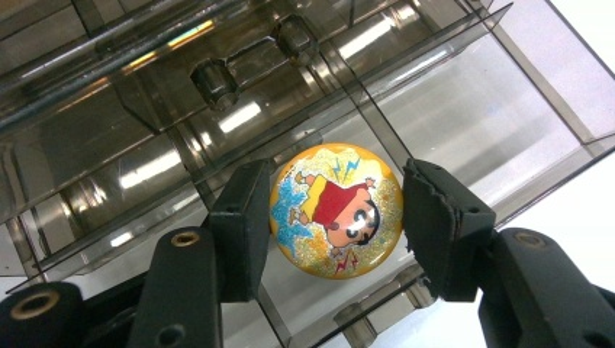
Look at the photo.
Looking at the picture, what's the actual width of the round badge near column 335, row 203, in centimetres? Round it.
4 cm.
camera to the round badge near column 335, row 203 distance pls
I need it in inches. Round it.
4 in.
